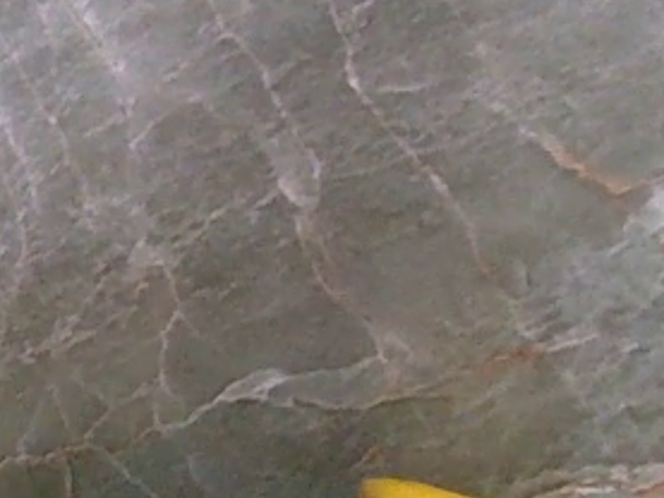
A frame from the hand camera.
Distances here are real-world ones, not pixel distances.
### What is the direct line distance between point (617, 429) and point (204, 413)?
4.1 cm.

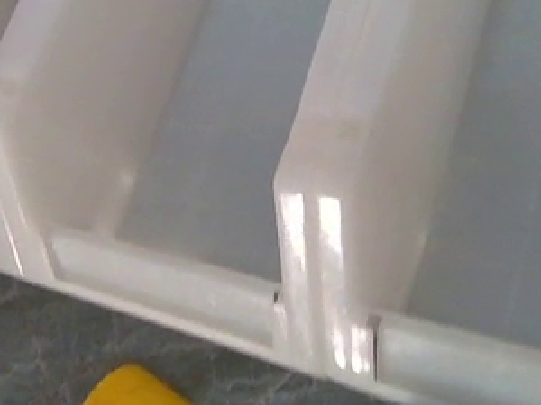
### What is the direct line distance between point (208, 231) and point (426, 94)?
10.2 cm.

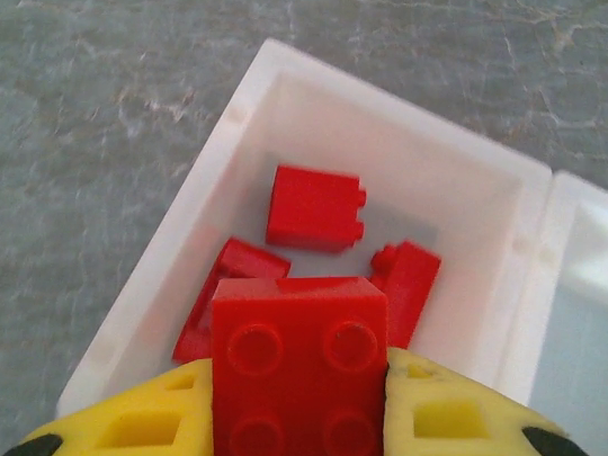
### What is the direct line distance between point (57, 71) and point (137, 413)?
22.7 cm.

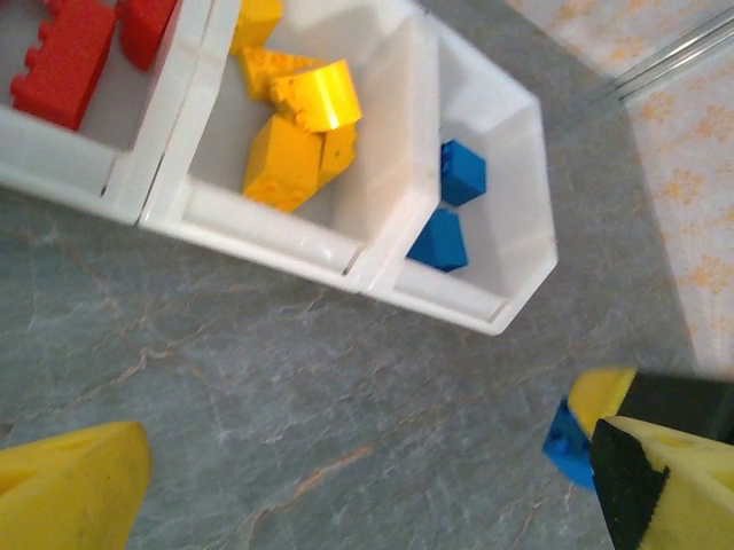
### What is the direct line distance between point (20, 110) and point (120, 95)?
5.8 cm.

